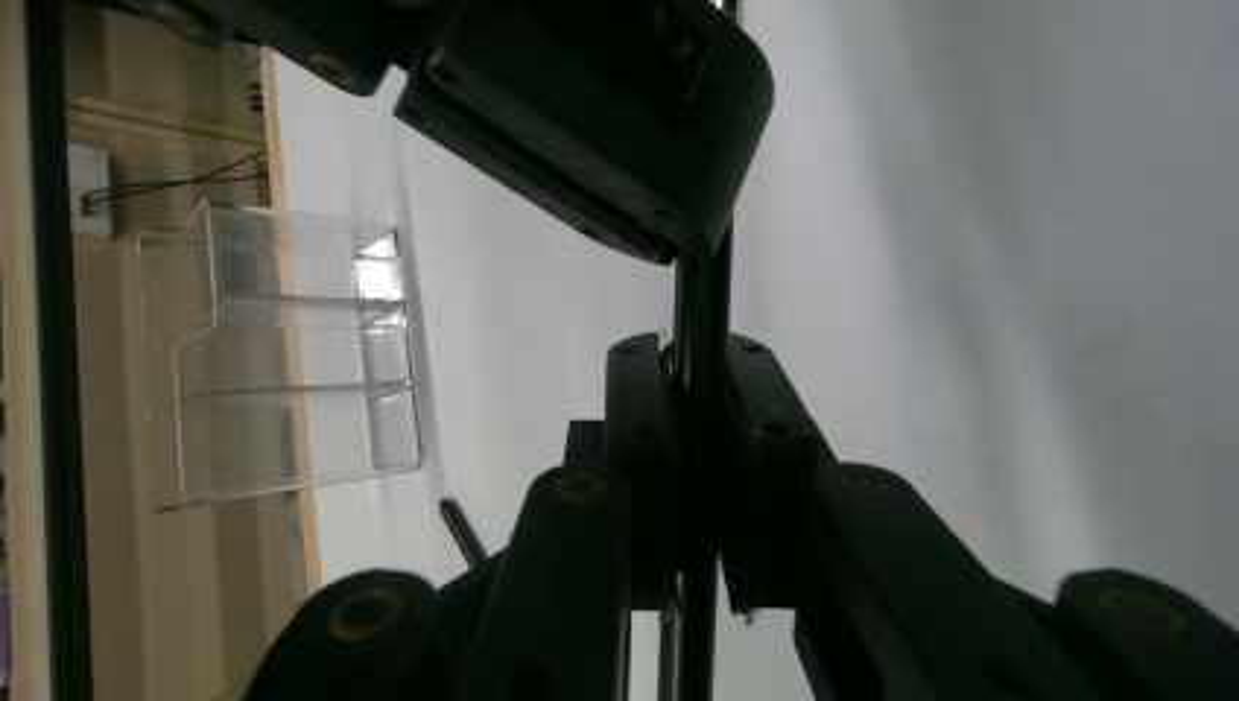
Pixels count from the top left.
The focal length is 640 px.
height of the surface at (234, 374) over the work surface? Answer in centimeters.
8.2 cm
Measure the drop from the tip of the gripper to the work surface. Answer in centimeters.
6.7 cm
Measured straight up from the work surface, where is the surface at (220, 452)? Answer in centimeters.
9.0 cm
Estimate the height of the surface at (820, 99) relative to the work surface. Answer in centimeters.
0.0 cm
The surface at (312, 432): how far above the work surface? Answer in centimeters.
5.4 cm
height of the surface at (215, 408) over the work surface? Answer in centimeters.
9.0 cm
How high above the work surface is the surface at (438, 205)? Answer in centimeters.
0.0 cm
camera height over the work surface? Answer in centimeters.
15.4 cm
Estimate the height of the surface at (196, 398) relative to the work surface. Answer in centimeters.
9.6 cm
